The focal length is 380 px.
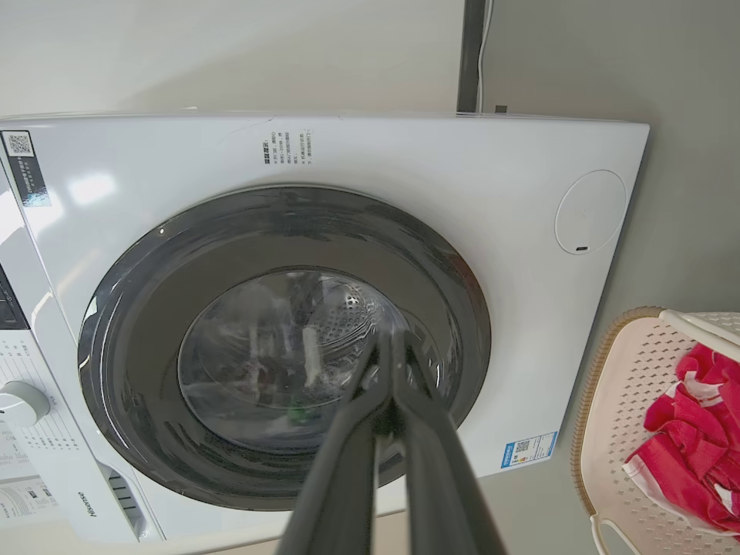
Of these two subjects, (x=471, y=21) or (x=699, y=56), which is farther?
(x=471, y=21)

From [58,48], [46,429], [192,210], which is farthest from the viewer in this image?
[58,48]

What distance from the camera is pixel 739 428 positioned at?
31.6 centimetres

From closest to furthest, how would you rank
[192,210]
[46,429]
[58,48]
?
[192,210]
[46,429]
[58,48]

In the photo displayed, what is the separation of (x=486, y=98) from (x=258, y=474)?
88.2 cm

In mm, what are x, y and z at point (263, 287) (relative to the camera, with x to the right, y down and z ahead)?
(-122, 12, 439)

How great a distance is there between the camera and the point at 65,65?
686 mm

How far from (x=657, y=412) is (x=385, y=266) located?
0.371 m

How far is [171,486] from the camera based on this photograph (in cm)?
49.6

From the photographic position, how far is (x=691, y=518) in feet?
1.249

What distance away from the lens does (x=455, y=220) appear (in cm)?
44.2

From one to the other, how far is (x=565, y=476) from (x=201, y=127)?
0.792 meters

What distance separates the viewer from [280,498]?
54.2cm

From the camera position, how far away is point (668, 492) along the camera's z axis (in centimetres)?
40.5

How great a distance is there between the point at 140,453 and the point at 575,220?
2.006ft

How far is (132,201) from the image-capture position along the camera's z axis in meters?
0.351

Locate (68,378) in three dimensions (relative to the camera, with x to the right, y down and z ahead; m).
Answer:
(-0.342, 0.114, 0.429)

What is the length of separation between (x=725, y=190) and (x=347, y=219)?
38.9 centimetres

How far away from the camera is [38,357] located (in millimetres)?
420

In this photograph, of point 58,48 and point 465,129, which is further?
point 58,48

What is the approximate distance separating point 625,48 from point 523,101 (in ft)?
0.833

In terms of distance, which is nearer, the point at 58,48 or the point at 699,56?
the point at 699,56

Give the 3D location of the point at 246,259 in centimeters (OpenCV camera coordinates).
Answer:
(-12.0, -1.8, 37.5)
